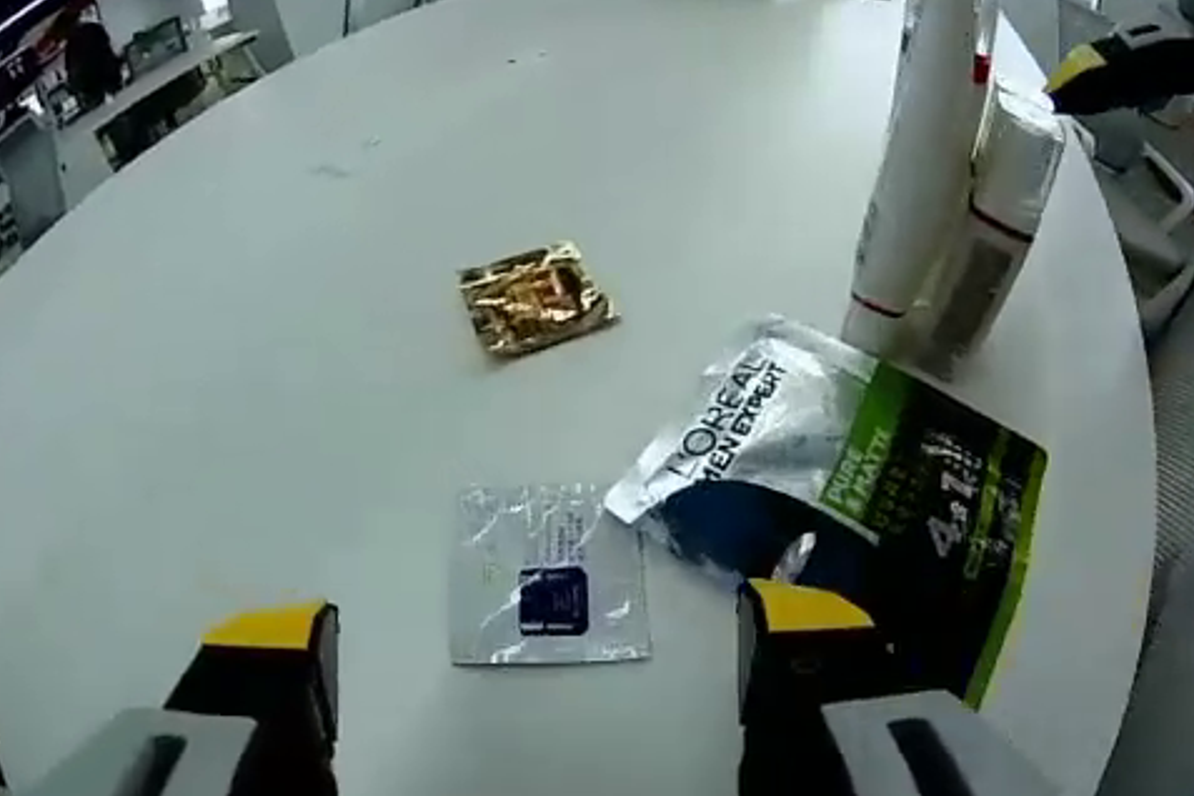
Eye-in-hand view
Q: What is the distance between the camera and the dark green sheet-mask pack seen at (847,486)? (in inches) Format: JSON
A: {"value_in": 6.2}
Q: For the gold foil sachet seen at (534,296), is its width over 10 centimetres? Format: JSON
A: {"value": false}
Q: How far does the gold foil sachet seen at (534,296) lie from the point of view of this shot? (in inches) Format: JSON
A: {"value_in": 9.8}
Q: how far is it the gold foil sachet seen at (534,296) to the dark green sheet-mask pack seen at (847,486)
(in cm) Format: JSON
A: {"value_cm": 16.0}
